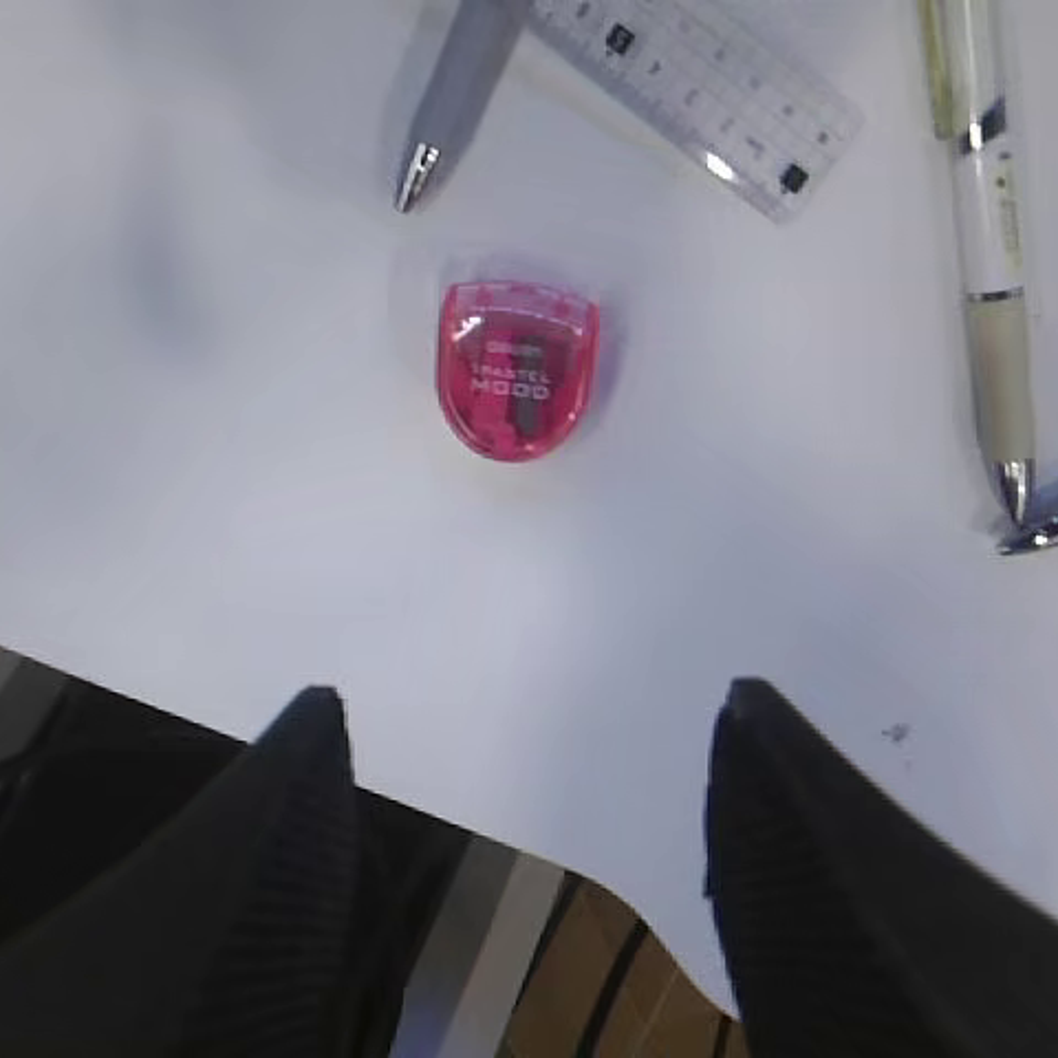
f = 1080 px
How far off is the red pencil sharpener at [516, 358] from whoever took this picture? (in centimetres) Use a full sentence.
The depth of the red pencil sharpener at [516, 358] is 24.6 centimetres.
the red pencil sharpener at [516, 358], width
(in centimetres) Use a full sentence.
In reality, the red pencil sharpener at [516, 358] is 3.6 centimetres wide.
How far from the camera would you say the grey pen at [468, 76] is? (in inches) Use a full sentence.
The distance between the lens and the grey pen at [468, 76] is 9.5 inches.
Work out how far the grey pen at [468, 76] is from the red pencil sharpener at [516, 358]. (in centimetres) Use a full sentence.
The straight-line distance between the grey pen at [468, 76] and the red pencil sharpener at [516, 358] is 6.3 centimetres.
